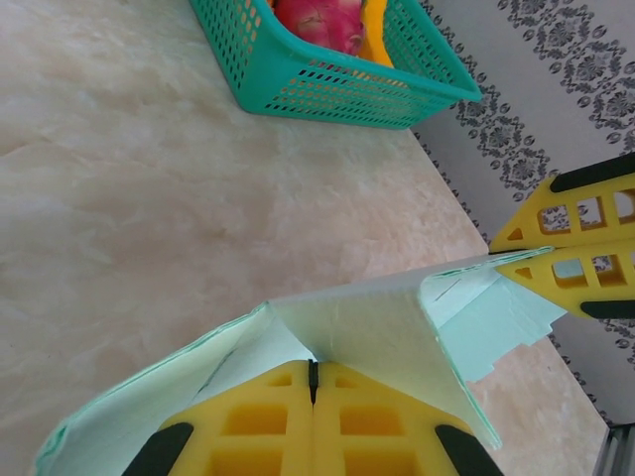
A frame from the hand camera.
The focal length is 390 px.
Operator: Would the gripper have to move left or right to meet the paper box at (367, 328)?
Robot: Confirmed: right.
